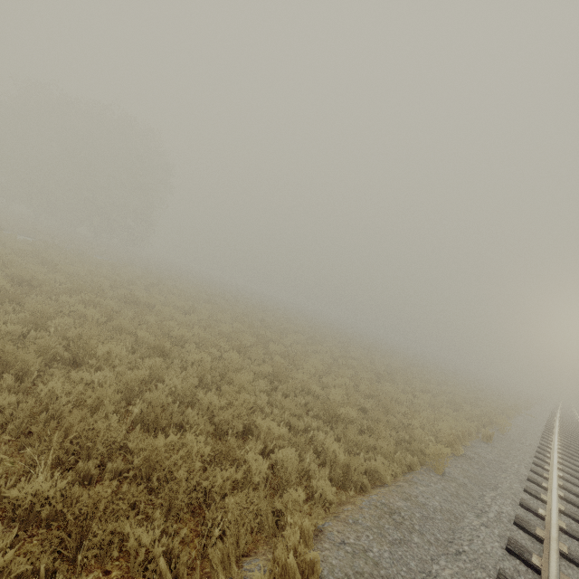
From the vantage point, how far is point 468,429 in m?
10.5

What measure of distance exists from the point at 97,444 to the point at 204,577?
2.07 m

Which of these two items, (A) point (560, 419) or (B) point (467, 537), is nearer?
(B) point (467, 537)

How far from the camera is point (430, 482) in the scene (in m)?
5.72

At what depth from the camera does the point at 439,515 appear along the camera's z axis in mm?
4656

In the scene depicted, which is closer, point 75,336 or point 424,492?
point 424,492

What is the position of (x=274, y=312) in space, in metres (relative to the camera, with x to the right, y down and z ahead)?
(-1.60, 2.47, 30.95)

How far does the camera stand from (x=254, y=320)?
1952 centimetres

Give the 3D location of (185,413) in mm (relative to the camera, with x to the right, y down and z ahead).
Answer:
(-1971, 2346, 5461)

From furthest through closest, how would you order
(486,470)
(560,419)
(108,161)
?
1. (108,161)
2. (560,419)
3. (486,470)

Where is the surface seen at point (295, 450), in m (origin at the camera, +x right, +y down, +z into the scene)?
(0.12, 3.22, 5.78)

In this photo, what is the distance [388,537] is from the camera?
12.4 feet

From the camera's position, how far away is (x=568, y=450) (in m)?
12.7

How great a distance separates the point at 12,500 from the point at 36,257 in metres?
16.2

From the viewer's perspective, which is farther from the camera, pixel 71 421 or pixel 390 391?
pixel 390 391

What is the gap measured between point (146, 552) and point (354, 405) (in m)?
7.06

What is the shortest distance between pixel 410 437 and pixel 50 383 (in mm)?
8398

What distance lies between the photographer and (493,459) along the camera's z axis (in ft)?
27.5

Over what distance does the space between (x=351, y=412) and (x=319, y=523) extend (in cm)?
449

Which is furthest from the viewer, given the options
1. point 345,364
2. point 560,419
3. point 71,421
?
point 560,419

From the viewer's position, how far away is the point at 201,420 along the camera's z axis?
494cm

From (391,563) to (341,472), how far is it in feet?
5.96
